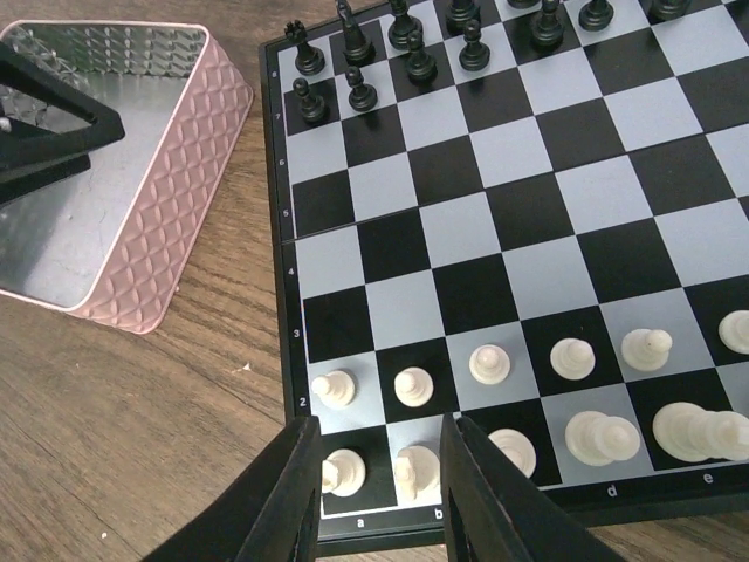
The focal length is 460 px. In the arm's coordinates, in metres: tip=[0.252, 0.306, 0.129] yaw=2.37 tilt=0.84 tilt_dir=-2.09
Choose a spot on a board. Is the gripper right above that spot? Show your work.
Board: at (515, 211)
Spot straight below the gripper: (441, 452)
Gap right in the picture: about 0.038 m
Gap up in the picture: about 0.101 m
Picture right, in the arm's axes = (cos(yaw), sin(yaw)) = (cos(2.37), sin(2.37)) = (-0.717, 0.697)
Picture up, in the arm's axes = (-sin(yaw), cos(yaw)) = (-0.697, -0.717)
Move = gap right * picture right + gap up * picture up = 0.038 * (-0.717, 0.697) + 0.101 * (-0.697, -0.717) = (-0.098, -0.046) m
Goal = tip + move = (0.252, 0.306) + (-0.098, -0.046) = (0.154, 0.260) m
Length of the move = sqrt((-0.098)^2 + (-0.046)^2) = 0.108 m
Lined up (within 0.02 m)? 0.108 >= 0.02, so no
